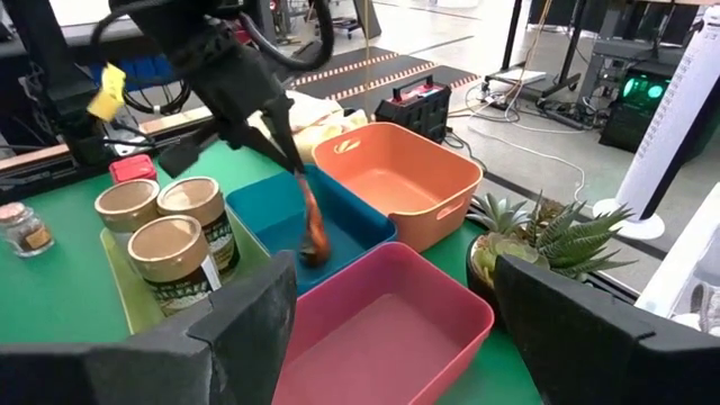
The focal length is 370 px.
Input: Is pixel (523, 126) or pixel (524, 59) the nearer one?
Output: Pixel (523, 126).
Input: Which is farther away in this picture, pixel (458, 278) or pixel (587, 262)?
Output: Pixel (458, 278).
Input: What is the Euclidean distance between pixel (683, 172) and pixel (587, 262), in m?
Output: 2.59 m.
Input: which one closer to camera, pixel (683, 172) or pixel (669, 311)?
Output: Pixel (669, 311).
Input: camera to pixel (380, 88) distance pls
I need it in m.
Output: 3.39 m.
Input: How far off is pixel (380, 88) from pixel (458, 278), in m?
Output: 3.19 m.
